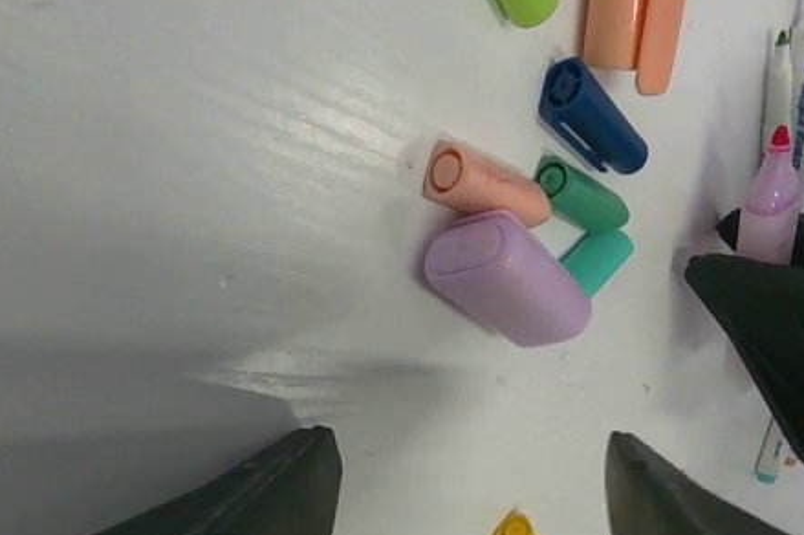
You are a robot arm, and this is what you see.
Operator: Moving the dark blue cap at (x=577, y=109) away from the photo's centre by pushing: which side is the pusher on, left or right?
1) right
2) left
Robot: 2) left
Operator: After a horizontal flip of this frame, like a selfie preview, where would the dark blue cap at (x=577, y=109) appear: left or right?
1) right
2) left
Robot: 2) left
